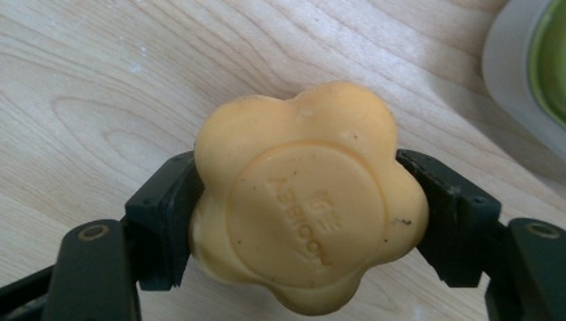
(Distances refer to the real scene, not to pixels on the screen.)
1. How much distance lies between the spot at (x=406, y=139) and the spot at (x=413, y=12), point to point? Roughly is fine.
The distance is about 5 centimetres.
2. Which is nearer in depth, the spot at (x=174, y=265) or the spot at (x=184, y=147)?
The spot at (x=174, y=265) is closest.
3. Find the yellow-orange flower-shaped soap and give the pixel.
(x=307, y=194)
